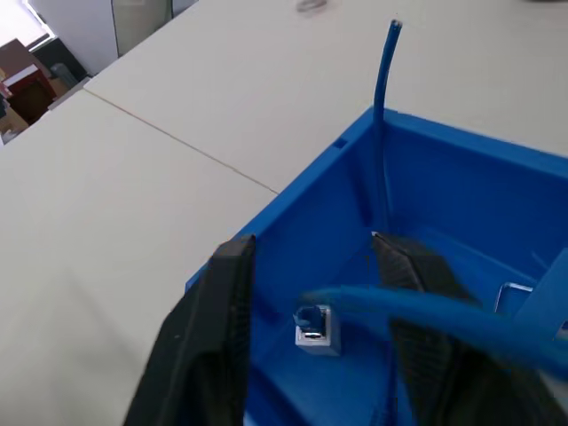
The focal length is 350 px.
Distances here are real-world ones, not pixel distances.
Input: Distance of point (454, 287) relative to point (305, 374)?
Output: 163mm.
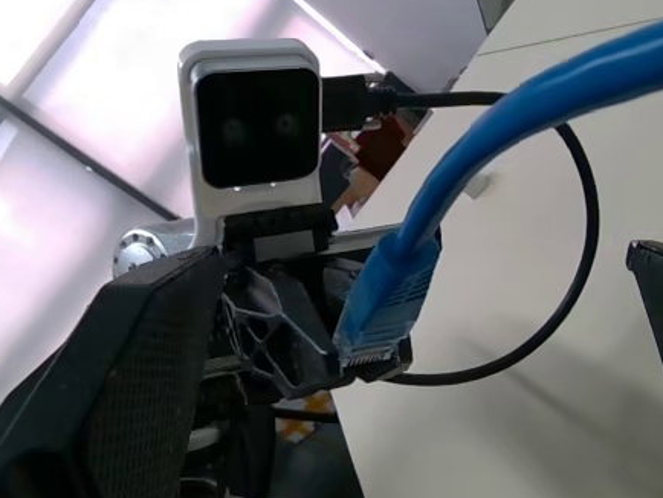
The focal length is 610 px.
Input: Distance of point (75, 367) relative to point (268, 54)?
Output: 143mm.
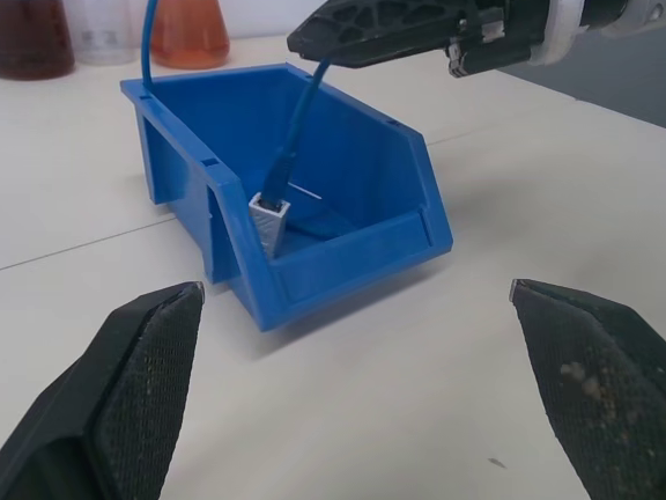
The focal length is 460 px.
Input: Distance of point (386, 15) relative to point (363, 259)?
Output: 114mm.
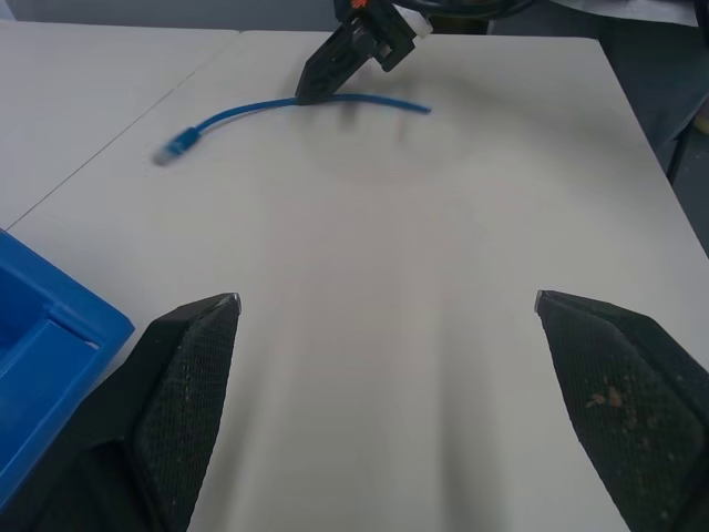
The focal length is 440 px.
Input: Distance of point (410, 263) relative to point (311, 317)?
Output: 62mm.
